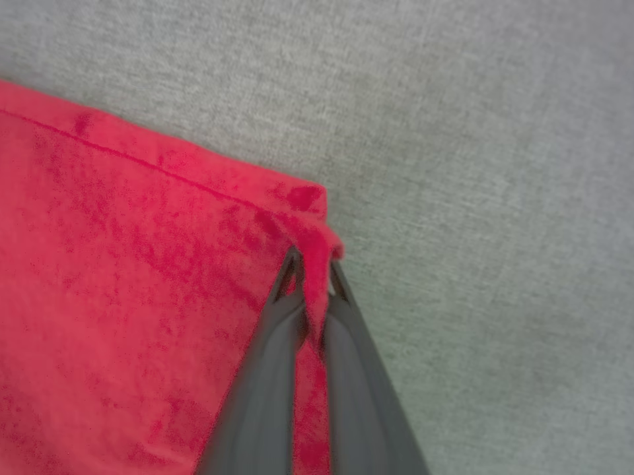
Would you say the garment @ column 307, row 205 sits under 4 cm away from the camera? No
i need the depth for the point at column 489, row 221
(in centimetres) The camera is 11.2 cm from the point at column 489, row 221.
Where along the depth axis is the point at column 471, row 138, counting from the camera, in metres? Maybe 0.108 m.
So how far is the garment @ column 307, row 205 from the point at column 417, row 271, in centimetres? Roughly 4.5 cm.
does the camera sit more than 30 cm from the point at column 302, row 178 No
